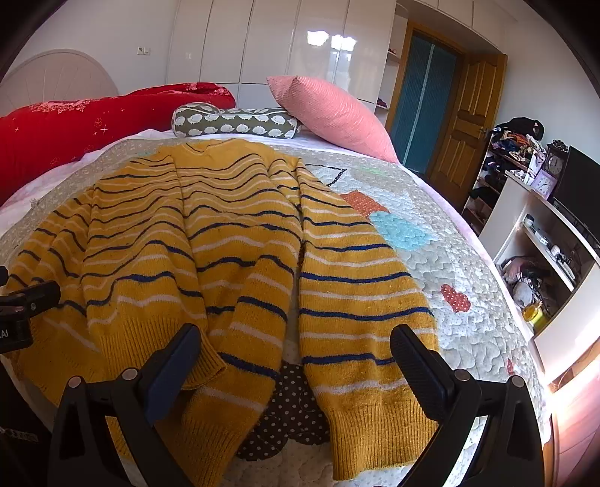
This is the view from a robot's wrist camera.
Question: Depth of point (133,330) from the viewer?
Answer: About 10.1 centimeters.

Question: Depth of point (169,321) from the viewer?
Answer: About 11.4 centimeters.

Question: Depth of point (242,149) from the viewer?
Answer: About 37.3 centimeters.

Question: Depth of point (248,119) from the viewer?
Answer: About 60.1 centimeters.

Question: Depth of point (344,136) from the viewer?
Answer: About 59.1 centimeters.

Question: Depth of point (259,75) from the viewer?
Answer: About 159.3 centimeters.

